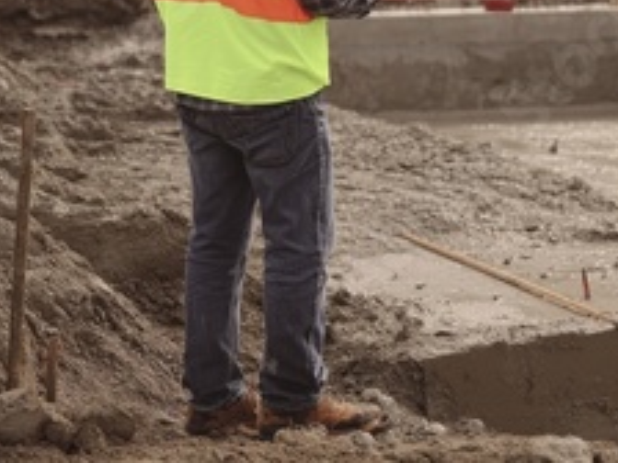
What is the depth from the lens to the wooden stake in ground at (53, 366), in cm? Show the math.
Edges: (53, 330), (49, 403)
Physical span parallel to the image plane ≈ 20.1 cm
Span in the image = √((53 - 49)² + (403 - 330)²) = 73 px
Focal length ≈ 1960 px
Distance from the camera = focal length × physical span / span in the image = 1960 × 20.1 / 73 = 539.7 cm
